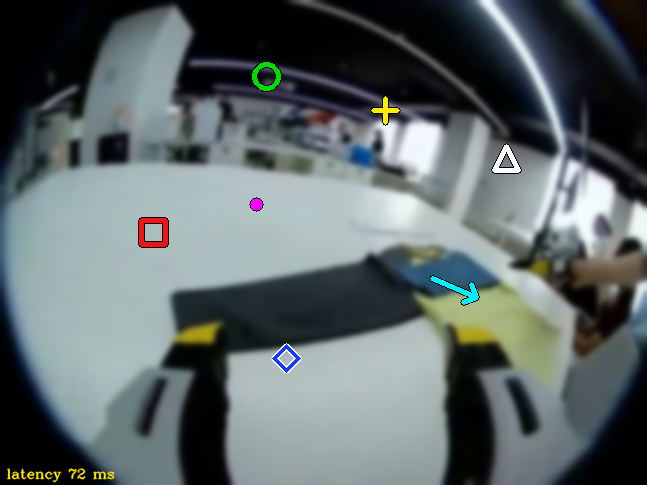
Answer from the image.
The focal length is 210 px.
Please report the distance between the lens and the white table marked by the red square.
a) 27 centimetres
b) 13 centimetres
a
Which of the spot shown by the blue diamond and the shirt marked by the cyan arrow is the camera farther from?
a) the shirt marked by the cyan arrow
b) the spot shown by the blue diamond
a
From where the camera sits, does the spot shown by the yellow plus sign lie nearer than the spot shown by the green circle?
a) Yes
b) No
b
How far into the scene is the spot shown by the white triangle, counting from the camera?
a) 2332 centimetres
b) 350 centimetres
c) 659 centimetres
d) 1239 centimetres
b
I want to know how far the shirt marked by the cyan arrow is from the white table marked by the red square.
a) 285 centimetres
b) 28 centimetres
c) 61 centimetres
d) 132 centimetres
c
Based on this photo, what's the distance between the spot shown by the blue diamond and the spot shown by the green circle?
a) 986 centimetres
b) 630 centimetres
b
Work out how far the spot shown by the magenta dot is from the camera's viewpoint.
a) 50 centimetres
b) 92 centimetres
a
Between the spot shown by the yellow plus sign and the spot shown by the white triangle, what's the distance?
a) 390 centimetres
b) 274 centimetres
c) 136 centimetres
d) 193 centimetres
a
